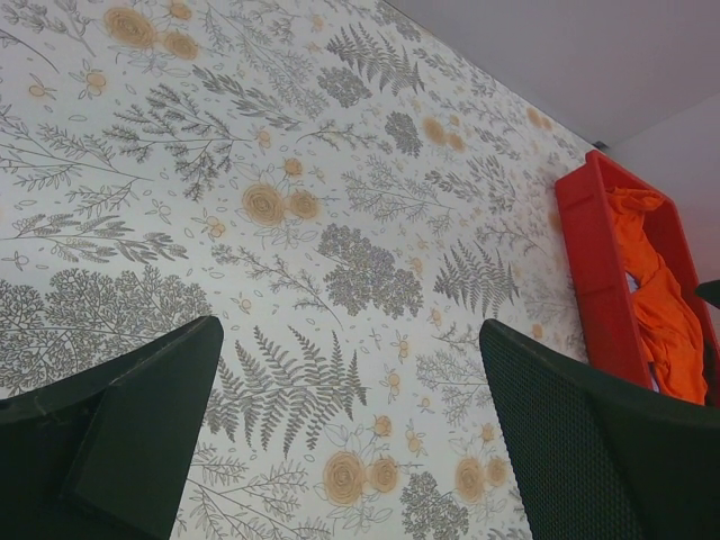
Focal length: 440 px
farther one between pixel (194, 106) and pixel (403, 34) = pixel (403, 34)
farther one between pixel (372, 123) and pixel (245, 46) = pixel (372, 123)
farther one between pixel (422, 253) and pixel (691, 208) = pixel (691, 208)
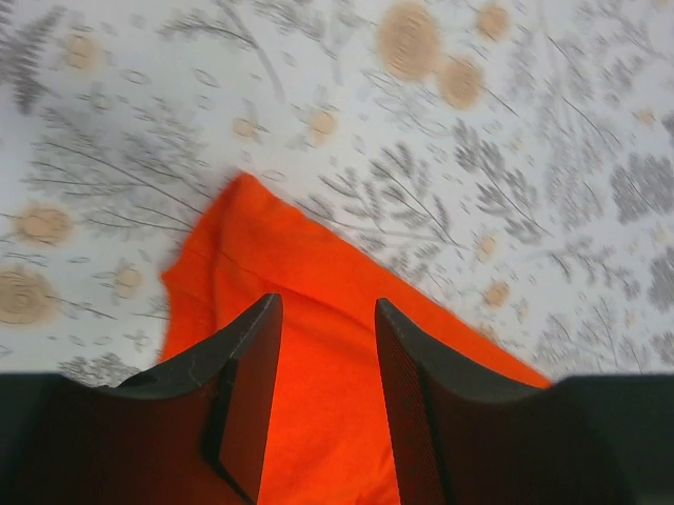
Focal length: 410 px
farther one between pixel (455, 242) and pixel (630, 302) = pixel (630, 302)
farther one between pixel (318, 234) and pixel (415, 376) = pixel (318, 234)
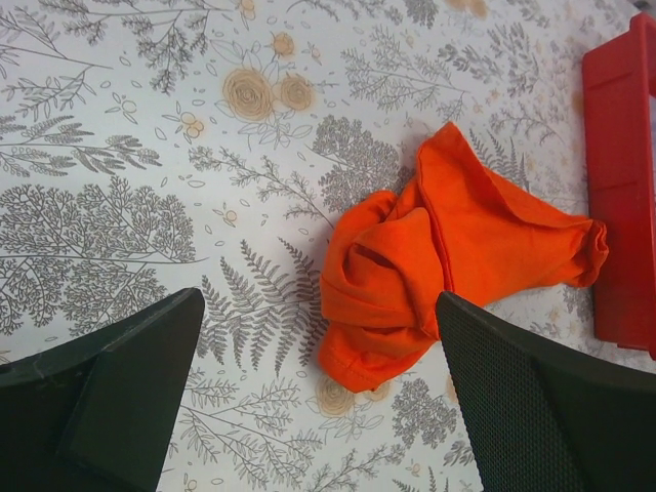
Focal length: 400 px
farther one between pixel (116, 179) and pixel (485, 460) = pixel (116, 179)
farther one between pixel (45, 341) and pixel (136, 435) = pixel (45, 341)
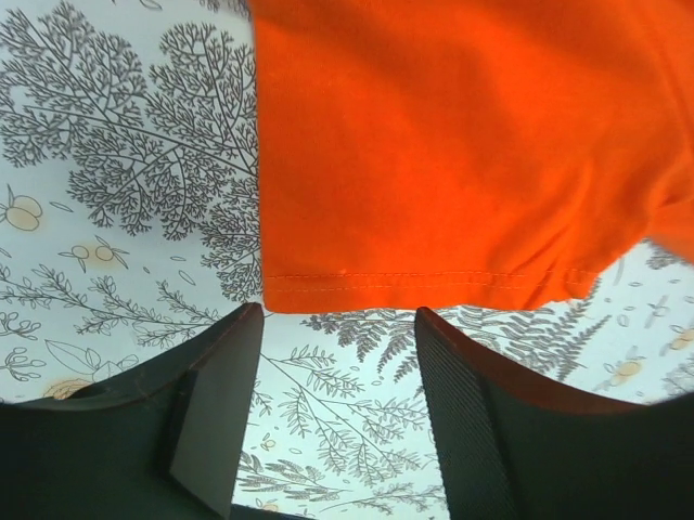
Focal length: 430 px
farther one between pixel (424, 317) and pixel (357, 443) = pixel (357, 443)
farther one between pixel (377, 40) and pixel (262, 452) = pixel (262, 452)
